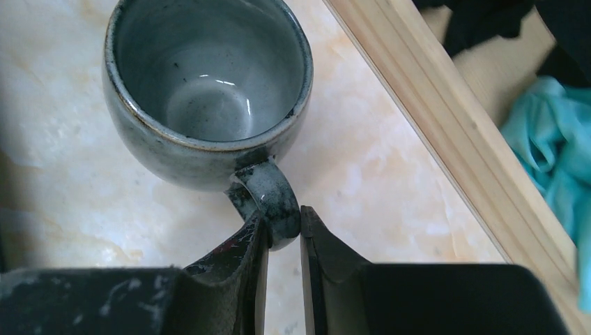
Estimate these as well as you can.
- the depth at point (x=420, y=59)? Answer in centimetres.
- Roughly 20.7 cm from the viewpoint.
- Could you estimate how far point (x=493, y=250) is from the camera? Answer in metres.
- Maybe 0.268 m.
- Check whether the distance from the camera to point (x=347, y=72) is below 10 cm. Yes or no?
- No
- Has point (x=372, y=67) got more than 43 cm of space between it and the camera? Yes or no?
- No
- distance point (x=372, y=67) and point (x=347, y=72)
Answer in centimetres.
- roughly 2.3 cm
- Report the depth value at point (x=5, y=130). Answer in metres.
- Roughly 0.164 m from the viewpoint.
